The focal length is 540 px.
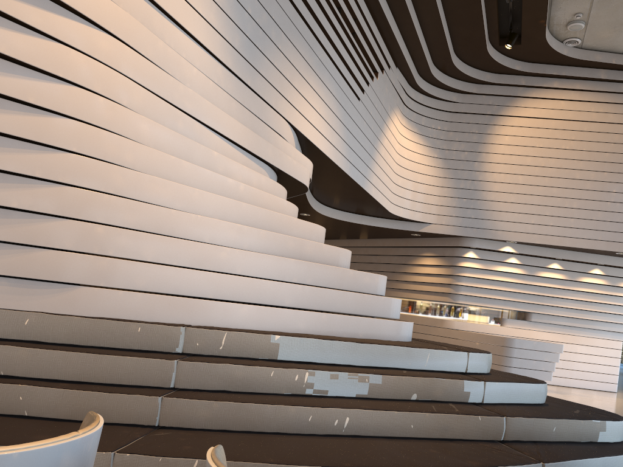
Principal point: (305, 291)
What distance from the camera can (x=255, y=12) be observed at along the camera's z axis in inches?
176

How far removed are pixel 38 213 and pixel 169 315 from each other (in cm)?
93

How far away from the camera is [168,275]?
330cm

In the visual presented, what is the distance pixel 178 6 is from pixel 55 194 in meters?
1.59

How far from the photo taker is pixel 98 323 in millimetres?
3032

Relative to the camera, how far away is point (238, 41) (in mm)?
4293

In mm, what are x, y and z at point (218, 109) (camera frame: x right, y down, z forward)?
(-660, -1383, 4065)

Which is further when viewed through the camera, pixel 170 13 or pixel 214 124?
pixel 214 124

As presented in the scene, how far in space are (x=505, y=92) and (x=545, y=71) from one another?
728 mm

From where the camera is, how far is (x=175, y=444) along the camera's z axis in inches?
104

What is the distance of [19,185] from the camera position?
2828 millimetres

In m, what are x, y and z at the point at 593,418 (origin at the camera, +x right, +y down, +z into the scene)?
(2.09, 0.92, 3.90)

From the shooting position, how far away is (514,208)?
1003cm

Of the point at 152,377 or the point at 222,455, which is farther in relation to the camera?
the point at 152,377

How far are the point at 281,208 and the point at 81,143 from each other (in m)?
1.88

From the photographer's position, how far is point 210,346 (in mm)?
3261

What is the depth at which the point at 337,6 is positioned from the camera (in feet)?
21.1

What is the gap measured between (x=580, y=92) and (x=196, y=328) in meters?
9.57

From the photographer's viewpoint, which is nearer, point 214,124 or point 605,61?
point 214,124

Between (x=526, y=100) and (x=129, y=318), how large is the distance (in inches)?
369

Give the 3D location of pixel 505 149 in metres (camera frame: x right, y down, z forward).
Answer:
(3.77, -2.68, 10.08)

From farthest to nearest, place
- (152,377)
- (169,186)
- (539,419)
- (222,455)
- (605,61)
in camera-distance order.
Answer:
(605,61) > (539,419) > (169,186) > (152,377) > (222,455)

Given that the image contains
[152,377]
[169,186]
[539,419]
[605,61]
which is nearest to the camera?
[152,377]
